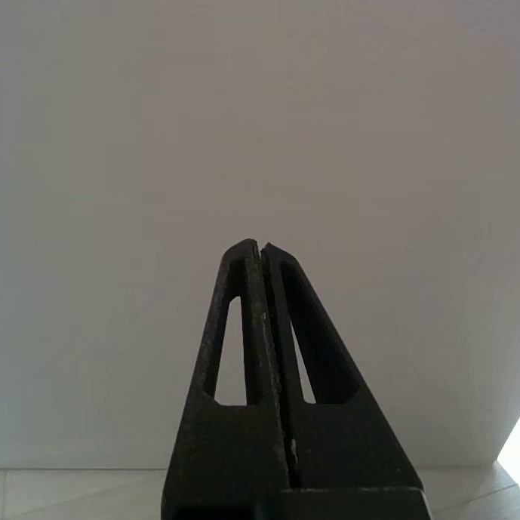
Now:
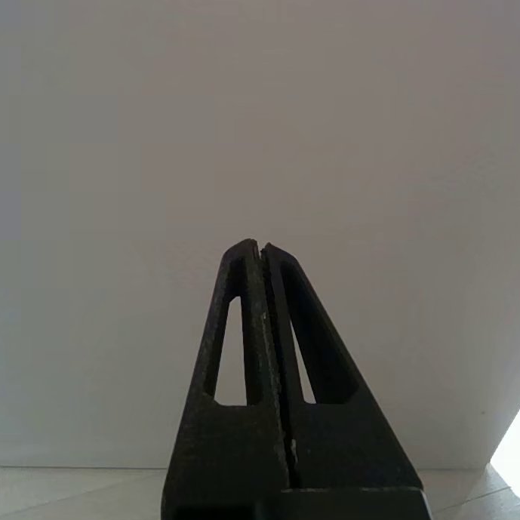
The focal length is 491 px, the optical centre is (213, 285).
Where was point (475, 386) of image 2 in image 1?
[481, 383]
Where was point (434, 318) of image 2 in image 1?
[438, 316]
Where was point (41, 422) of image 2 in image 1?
[47, 424]
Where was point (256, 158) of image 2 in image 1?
[256, 159]
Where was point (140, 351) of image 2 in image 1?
[144, 352]
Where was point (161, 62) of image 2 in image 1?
[160, 64]
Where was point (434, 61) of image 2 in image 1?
[433, 58]
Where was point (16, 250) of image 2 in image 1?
[20, 253]
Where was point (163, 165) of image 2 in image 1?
[164, 167]
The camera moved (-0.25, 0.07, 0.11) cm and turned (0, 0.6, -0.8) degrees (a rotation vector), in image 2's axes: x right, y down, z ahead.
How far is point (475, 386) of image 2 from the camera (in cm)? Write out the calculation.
Same point in image 1: (481, 383)
Lens distortion: small
Without the rotation = (481, 383) rotated by (0, -0.6, 0.8) degrees = (473, 386)
Parallax in x = 473 − 475 = -2 px, too small to triangulate
Depth by eye ≈ 66.2 cm
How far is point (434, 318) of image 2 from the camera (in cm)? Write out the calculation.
Same point in image 1: (438, 316)
Lens distortion: small
Without the rotation = (438, 316) rotated by (0, -0.6, 0.8) degrees = (431, 319)
Parallax in x = 431 − 434 = -3 px, too small to triangulate
Depth by eye ≈ 58.4 cm
